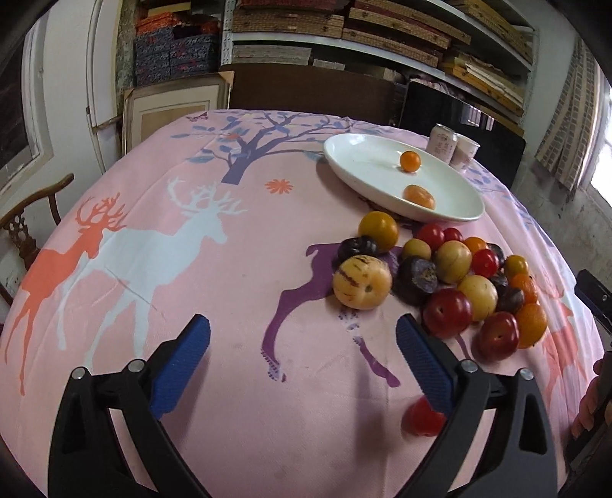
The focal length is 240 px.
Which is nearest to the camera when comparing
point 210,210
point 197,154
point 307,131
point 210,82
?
point 210,210

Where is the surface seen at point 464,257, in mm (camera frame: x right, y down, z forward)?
(149, 5, 178)

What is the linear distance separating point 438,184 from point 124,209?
0.458 metres

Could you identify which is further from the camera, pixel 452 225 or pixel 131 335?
pixel 452 225

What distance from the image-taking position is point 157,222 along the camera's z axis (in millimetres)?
198

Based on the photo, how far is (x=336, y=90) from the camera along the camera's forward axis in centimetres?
95.9

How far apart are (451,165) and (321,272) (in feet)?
1.625

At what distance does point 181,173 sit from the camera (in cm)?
27.0

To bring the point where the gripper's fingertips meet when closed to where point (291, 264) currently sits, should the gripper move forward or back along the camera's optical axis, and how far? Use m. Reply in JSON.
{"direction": "forward", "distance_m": 0.062}

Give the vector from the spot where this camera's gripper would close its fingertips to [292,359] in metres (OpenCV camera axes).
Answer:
(-0.006, 0.032, 0.006)

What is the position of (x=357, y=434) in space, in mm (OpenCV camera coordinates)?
(32, 106, 104)

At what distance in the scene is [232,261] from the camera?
18.6 centimetres

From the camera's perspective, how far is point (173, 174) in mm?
265

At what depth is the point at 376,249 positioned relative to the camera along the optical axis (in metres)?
0.184

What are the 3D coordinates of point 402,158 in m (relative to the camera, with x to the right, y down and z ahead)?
(0.171, -0.159, 0.351)

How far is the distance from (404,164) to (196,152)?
34.5 centimetres

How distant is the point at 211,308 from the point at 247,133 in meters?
0.366

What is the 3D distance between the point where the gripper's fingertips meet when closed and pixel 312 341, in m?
0.030

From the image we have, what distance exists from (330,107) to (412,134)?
592 mm

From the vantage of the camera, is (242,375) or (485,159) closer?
(242,375)

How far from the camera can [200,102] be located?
0.911 m

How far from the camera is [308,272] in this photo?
18.8 centimetres

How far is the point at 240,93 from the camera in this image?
94.4 centimetres

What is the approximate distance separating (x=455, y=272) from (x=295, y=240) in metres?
0.152

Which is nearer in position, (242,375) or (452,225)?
(242,375)

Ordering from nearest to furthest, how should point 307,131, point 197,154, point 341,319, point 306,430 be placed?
point 306,430 < point 341,319 < point 197,154 < point 307,131

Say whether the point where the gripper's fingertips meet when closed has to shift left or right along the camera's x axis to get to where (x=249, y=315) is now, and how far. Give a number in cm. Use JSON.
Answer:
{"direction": "left", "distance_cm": 3.6}
